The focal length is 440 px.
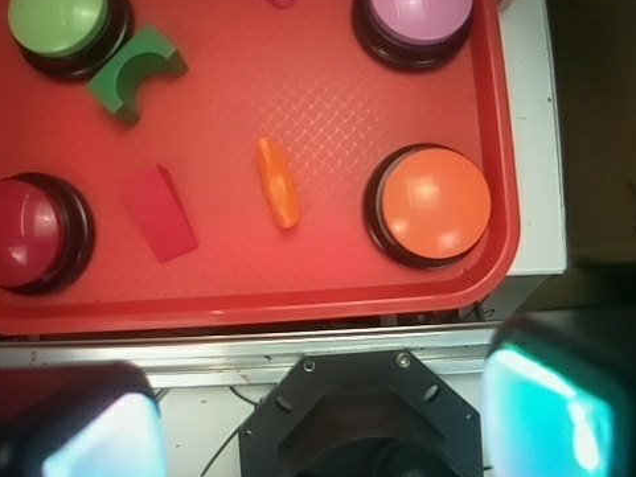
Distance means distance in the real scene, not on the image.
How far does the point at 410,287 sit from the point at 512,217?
0.277ft

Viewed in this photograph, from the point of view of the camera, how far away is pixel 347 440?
215 millimetres

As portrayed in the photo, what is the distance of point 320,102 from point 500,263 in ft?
0.552

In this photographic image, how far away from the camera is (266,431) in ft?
0.894

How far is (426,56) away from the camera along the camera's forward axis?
29.8 centimetres

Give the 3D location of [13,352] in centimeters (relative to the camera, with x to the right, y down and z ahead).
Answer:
(-21.1, 7.9, 29.3)

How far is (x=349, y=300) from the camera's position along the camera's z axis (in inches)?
11.53

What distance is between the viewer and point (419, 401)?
271 millimetres

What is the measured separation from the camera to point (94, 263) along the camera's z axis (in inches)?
11.90

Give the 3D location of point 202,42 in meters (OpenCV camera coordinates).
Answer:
(-0.083, -0.141, 0.310)

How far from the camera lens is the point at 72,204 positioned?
285 mm

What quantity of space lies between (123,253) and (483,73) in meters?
0.284

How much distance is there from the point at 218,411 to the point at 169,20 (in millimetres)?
280

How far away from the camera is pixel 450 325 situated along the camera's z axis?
287mm

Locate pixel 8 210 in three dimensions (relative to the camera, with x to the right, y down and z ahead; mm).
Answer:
(-193, -17, 264)

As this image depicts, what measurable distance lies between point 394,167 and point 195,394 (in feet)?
0.666

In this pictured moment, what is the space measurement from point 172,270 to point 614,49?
0.358 metres

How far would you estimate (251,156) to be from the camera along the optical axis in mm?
308
